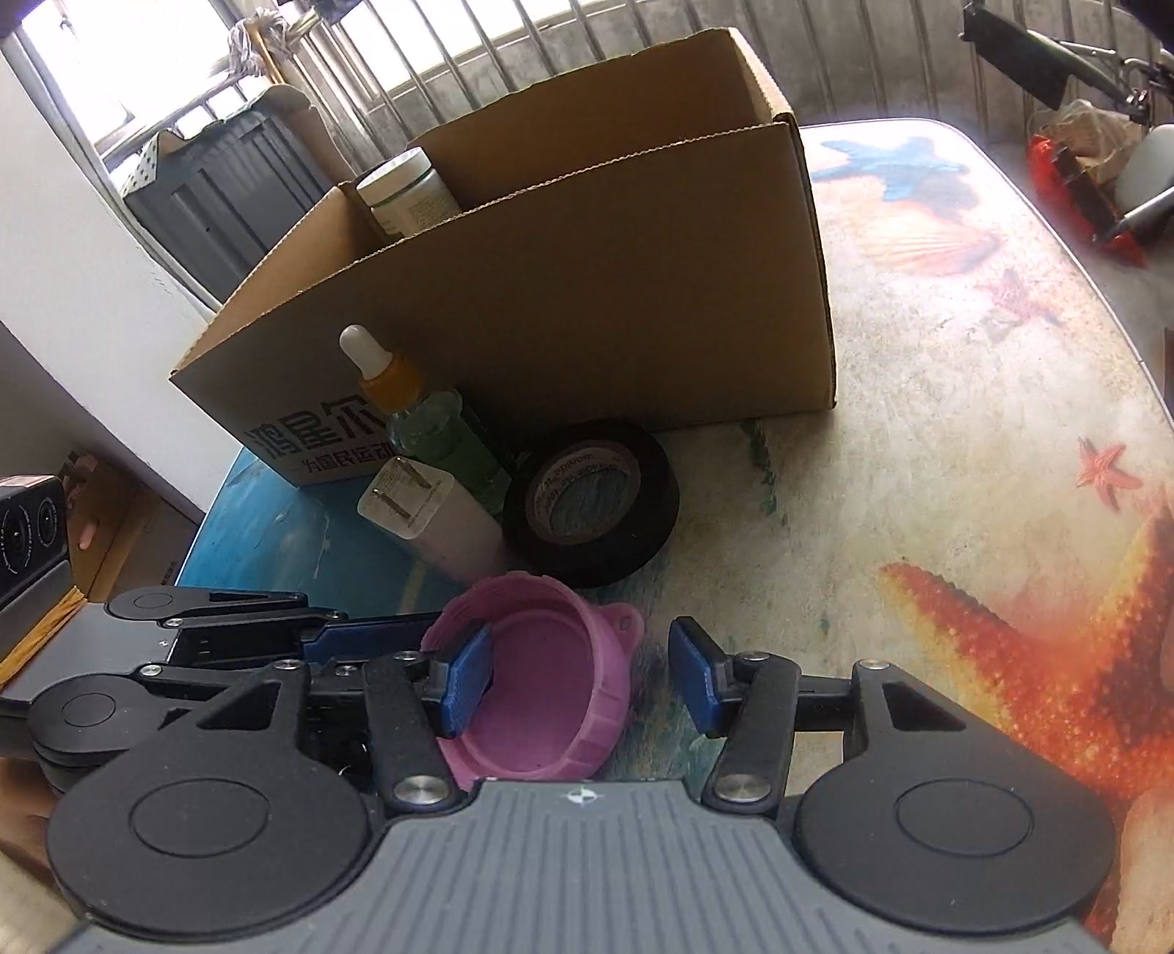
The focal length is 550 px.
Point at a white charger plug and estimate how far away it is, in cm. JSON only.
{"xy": [434, 529], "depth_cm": 18.4}
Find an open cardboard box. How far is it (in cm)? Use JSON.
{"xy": [588, 294], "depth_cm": 16.9}
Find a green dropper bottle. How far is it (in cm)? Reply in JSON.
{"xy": [426, 434], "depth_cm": 19.8}
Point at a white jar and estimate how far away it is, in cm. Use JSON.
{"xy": [404, 191], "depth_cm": 30.7}
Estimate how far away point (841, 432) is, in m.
0.191
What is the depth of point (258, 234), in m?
0.933
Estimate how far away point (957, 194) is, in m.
0.235
